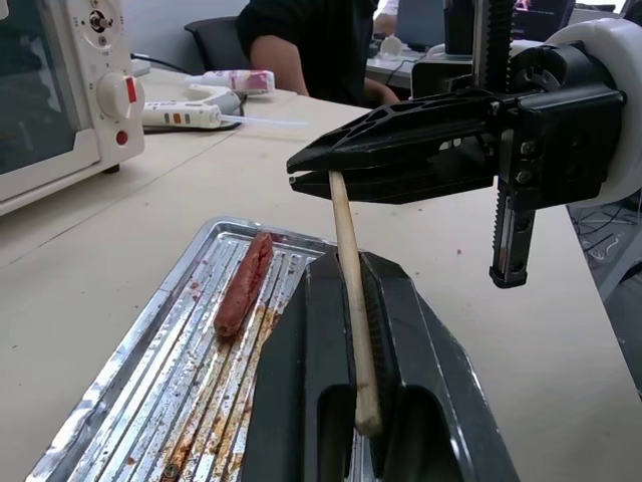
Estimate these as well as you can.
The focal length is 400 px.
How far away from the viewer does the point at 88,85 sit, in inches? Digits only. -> 12.2
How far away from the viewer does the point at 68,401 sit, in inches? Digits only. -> 7.7
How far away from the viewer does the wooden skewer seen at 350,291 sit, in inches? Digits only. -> 3.2
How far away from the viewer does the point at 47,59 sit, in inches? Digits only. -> 11.0
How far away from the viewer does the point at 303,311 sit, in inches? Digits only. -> 2.8
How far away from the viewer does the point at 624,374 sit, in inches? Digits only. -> 9.9
